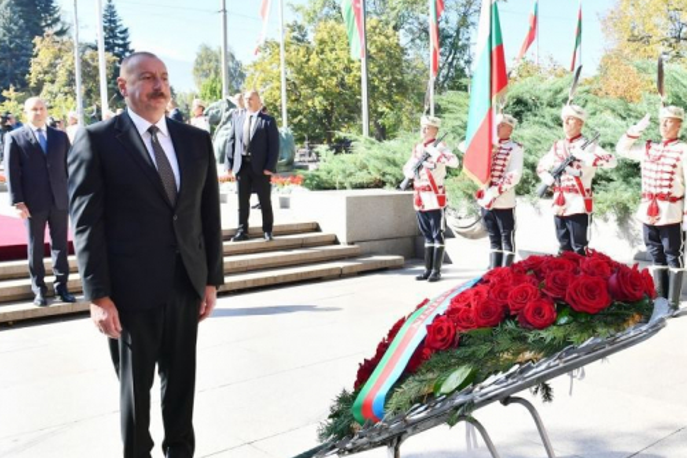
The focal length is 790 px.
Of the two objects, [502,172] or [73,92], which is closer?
[502,172]

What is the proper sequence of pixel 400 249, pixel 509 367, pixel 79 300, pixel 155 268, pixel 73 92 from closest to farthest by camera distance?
pixel 509 367 < pixel 155 268 < pixel 79 300 < pixel 400 249 < pixel 73 92

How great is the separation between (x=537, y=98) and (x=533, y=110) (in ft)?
0.91

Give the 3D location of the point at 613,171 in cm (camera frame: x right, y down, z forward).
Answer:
(353, -75, 1025)

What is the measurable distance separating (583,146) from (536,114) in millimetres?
4435

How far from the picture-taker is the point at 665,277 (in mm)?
8037

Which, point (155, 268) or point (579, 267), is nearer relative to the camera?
point (579, 267)

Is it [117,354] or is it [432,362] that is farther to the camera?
[117,354]

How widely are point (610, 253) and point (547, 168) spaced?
1.56 meters

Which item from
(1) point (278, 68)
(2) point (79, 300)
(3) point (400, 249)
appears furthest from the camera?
(1) point (278, 68)

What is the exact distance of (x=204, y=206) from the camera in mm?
3748

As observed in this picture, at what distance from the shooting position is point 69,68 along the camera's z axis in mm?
58930

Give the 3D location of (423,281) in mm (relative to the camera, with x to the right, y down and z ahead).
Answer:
(1024, 664, 10029)

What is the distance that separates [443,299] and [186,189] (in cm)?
157

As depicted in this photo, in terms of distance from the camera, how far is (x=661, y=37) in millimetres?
25595

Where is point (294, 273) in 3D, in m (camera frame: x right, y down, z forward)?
(-0.62, 0.56, 10.06)

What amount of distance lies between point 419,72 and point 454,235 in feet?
142

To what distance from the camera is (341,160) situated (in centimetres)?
1420

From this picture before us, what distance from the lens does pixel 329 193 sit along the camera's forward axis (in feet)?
40.0

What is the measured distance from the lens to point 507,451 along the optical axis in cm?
412

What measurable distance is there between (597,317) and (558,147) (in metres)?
6.89

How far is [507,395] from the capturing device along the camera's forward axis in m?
2.18

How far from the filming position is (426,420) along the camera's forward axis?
6.92ft
